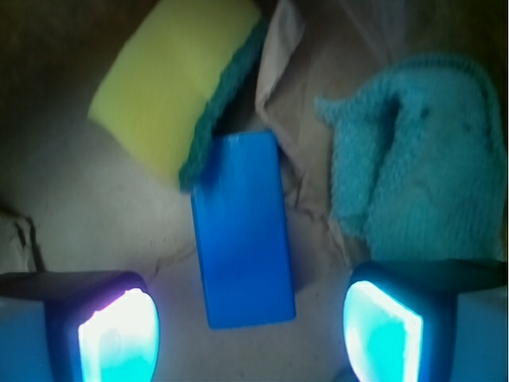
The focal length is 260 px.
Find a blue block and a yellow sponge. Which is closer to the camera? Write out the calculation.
Blue block: pixel (237, 195), depth: about 8.4 cm
Yellow sponge: pixel (172, 79), depth: about 6.2 cm
Compare the depths: 6.2 < 8.4
Closer: yellow sponge
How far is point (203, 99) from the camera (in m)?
0.066
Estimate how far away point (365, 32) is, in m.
0.086
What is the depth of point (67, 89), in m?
0.093
